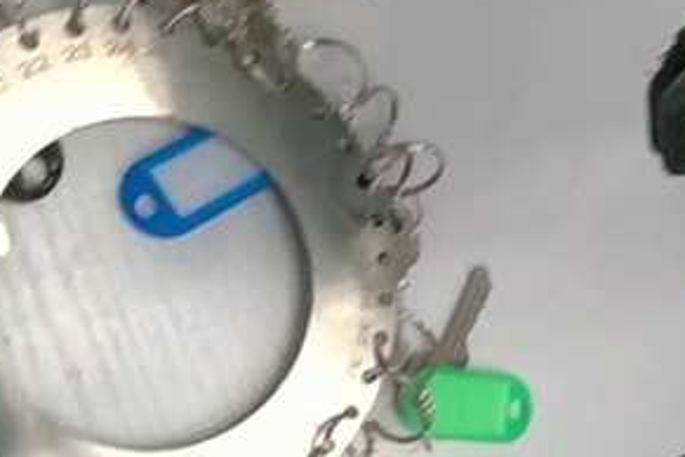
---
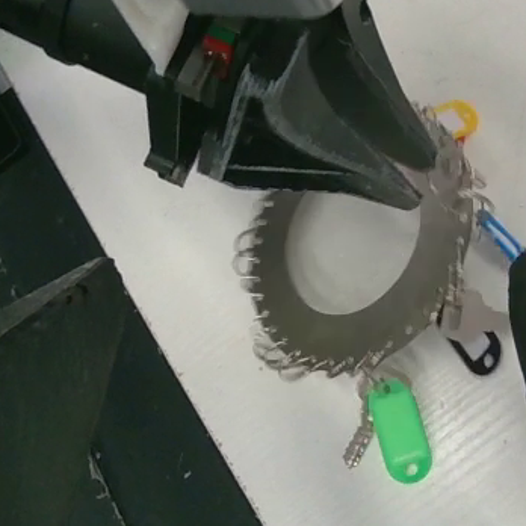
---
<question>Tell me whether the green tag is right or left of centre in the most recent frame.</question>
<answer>right</answer>
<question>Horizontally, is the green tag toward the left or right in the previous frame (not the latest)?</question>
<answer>right</answer>
